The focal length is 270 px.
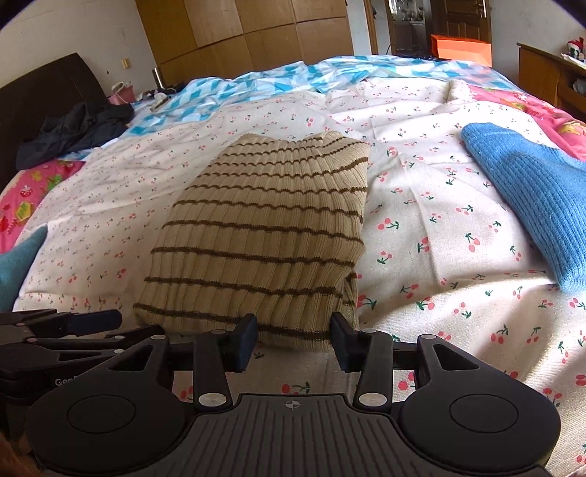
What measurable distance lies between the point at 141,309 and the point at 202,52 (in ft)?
8.144

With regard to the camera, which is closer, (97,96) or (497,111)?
(497,111)

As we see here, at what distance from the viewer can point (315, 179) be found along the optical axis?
0.254 meters

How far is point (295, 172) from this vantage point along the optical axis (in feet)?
0.888

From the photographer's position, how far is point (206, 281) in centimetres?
19.8

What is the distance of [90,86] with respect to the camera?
1033mm

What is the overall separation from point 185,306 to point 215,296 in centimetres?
2.5

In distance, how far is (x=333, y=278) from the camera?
170 millimetres

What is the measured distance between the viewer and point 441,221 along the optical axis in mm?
211

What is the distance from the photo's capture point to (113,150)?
68.3 centimetres

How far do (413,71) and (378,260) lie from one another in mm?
757

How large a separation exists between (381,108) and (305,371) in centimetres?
45.0

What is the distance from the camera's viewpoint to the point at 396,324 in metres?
0.166

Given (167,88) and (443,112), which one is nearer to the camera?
(443,112)

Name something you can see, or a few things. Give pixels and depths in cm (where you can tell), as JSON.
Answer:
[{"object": "dark jacket", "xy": [73, 128], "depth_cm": 72.8}, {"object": "blue knit garment", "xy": [531, 194]}]

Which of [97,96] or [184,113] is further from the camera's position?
[97,96]

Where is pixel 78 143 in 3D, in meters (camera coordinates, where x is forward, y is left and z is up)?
(0.708, 0.787, 0.400)

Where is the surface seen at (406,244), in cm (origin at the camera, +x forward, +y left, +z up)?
(21.6, -9.5, 0.7)
